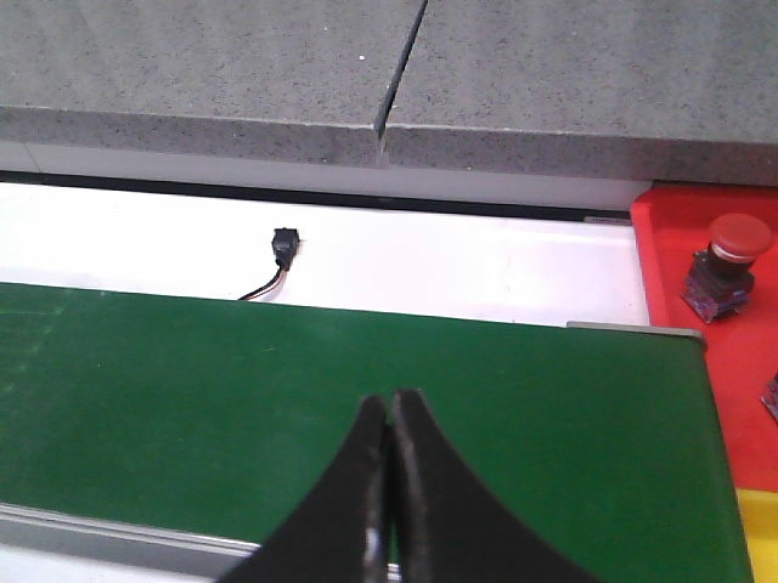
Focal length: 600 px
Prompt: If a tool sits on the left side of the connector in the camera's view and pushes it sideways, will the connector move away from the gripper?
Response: no

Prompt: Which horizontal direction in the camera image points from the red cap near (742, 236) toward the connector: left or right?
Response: left

